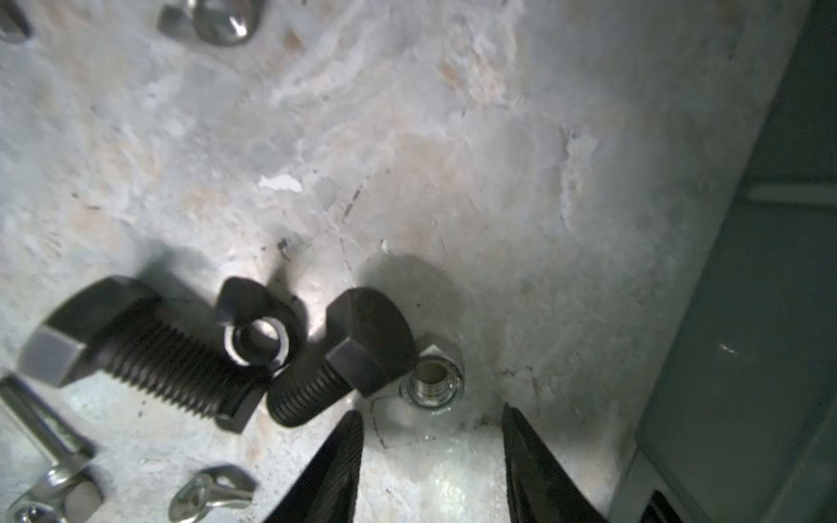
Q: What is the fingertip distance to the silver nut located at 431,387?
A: 0.5 inches.
